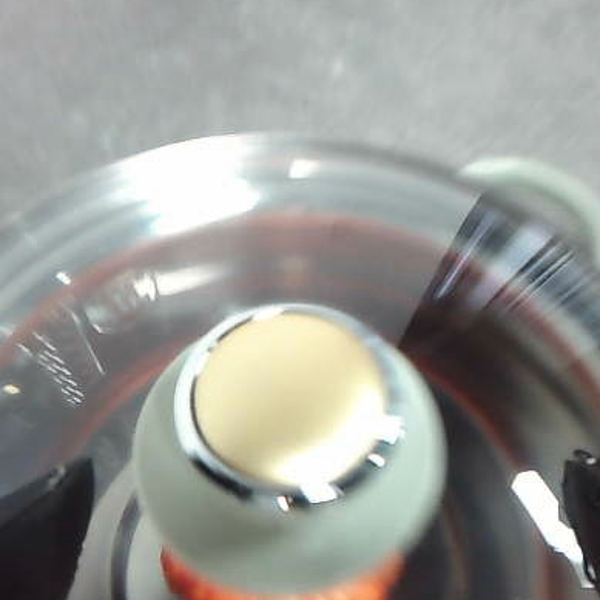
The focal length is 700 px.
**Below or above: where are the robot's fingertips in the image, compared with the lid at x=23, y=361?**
The robot's fingertips appear below the lid at x=23, y=361 in the image.

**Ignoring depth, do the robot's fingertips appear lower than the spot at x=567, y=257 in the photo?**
Yes.

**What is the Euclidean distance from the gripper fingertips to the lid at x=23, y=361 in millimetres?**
My estimate: 138 mm.

